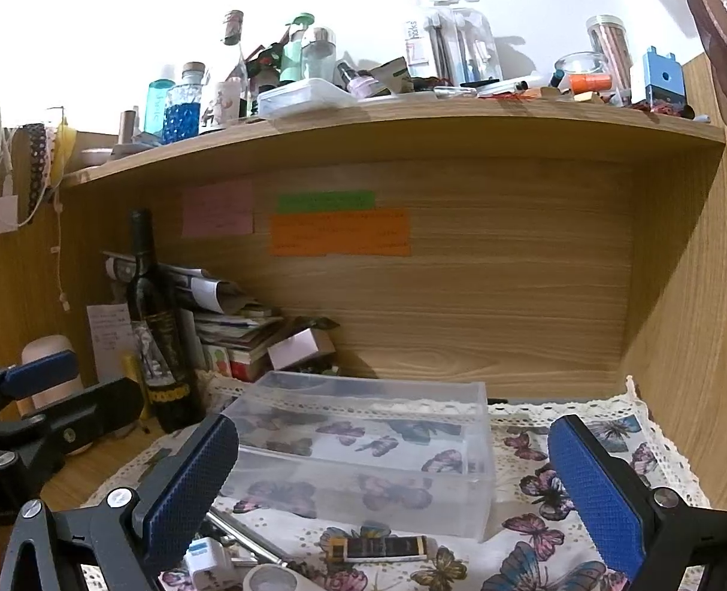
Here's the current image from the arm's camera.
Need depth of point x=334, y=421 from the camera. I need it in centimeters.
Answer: Around 45.5 centimeters.
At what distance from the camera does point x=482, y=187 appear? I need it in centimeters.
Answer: Approximately 45.2 centimeters.
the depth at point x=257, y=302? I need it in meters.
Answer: Looks like 0.565 meters.
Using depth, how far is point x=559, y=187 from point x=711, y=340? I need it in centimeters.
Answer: Best guess: 27.7 centimeters.
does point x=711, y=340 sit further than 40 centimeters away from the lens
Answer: No.
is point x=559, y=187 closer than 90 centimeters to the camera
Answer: Yes.
